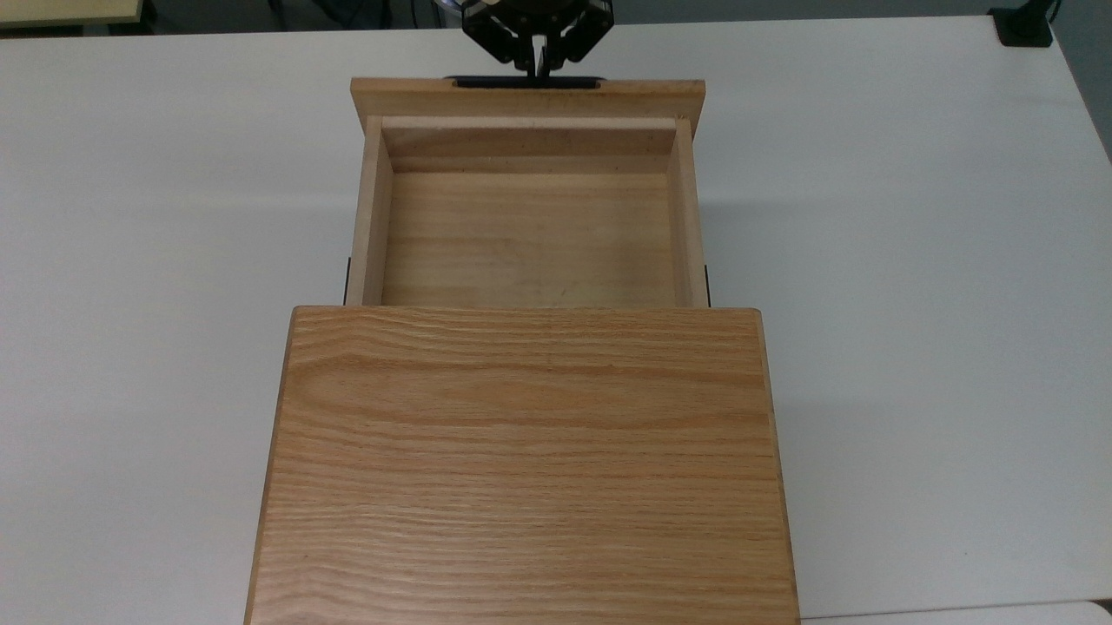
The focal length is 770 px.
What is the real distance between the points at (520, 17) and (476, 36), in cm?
4.7
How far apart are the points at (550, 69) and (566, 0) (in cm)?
10.7
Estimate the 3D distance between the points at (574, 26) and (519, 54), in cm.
5.4
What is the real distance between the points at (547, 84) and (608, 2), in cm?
10.1
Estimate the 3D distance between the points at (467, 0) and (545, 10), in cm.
8.6
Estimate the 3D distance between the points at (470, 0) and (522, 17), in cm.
5.6
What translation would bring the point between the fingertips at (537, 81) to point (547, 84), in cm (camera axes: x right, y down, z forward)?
1.0, 0.7, -1.1
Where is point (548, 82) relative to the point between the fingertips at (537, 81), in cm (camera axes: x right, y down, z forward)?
1.1, 0.6, -1.5
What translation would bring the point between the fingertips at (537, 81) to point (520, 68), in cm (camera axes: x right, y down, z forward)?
-1.4, -0.3, -2.9
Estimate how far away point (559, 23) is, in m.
0.64
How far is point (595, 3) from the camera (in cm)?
64.5
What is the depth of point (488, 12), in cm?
64.4
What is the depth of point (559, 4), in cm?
60.0
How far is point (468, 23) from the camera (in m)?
0.64
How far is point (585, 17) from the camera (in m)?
0.66
